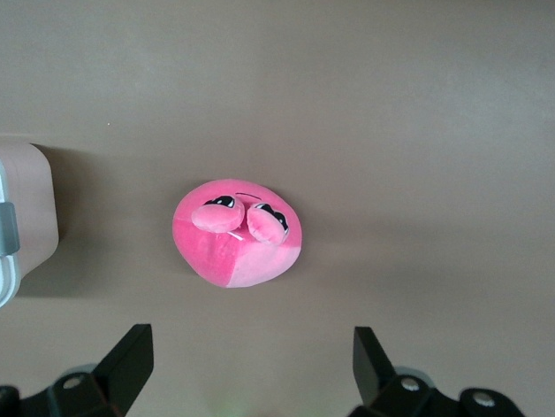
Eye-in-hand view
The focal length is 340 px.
In this image, the depth of the spot at pixel (196,250) is roughly 45.3 centimetres.
The image puts the spot at pixel (459,251) at a depth of 58.7 centimetres.
The camera is separated from the spot at pixel (426,337) by 62.2 centimetres.
The spot at pixel (479,237) has a depth from the camera of 58.2 centimetres.
When the spot at pixel (213,358) and the spot at pixel (189,28) are compared by distance to the camera, the closer is the spot at pixel (189,28).
The spot at pixel (55,199) appears at a camera distance of 55.5 centimetres.
